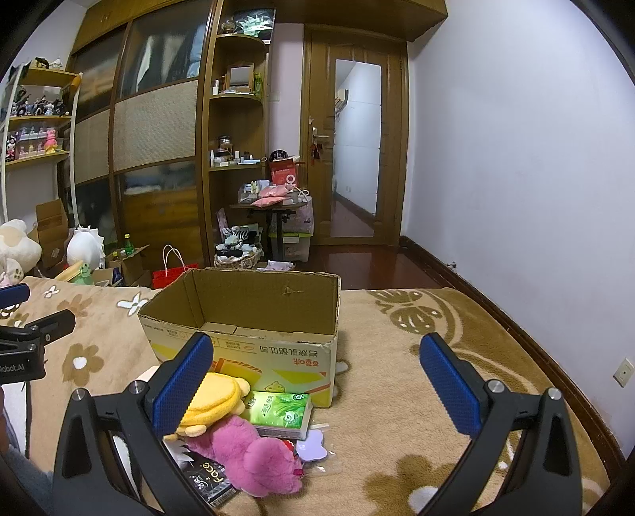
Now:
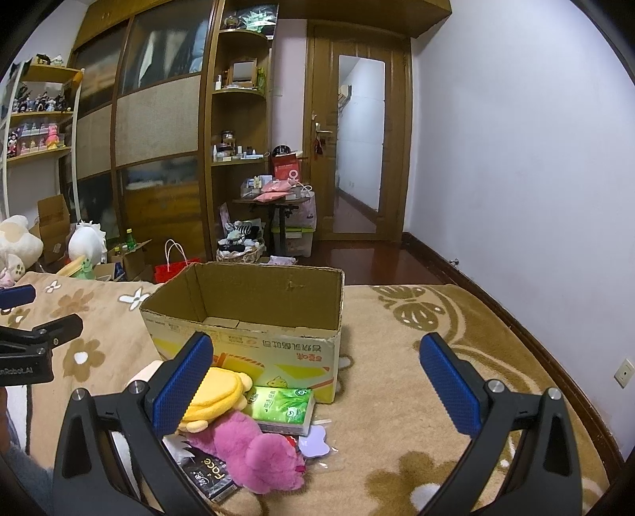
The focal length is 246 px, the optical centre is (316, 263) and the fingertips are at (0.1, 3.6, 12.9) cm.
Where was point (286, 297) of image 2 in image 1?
[283, 301]
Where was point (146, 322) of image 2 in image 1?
[144, 327]
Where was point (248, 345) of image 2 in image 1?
[245, 351]
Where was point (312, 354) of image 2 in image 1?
[309, 359]
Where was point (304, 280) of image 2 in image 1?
[301, 285]
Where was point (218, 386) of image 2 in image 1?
[216, 391]
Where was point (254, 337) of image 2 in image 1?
[251, 343]
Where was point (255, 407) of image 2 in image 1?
[253, 411]
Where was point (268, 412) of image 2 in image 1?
[265, 416]
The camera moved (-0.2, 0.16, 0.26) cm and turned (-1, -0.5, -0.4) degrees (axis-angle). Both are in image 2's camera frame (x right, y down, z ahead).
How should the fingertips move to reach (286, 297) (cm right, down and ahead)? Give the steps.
Same point in image 1: (283, 301)
Lens distortion: small
With the camera's turn undone = (283, 301) rotated by (1, 0.5, 0.4) degrees = (285, 296)
Shift in x = 285 - 286 = -1 px, too small to triangulate
Depth by eye ≈ 36.6 cm
Right of the camera = (x - centre x) · depth / focal length = (286 - 316) · 36.6 / 246 = -4.5 cm
Down from the camera = (y - centre y) · depth / focal length = (297 - 263) · 36.6 / 246 = 5.1 cm
From the fingertips = (right, down, depth) - fingertips = (-4.5, 5.1, 36.6) - (0.1, 3.6, 12.9) = (-4.6, 1.5, 23.7) cm
Would the fingertips close on that exact spot? no
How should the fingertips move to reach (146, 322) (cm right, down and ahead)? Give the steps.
Same point in image 1: (144, 327)
Lens distortion: too large to triangulate
Depth by eye ≈ 24.1 cm
Right of the camera ≈ -20.9 cm
Down from the camera ≈ 7.2 cm
From the fingertips = (right, down, depth) - fingertips = (-20.9, 7.2, 24.1) - (0.1, 3.6, 12.9) = (-21.0, 3.6, 11.2) cm
Would the fingertips close on that exact spot? no
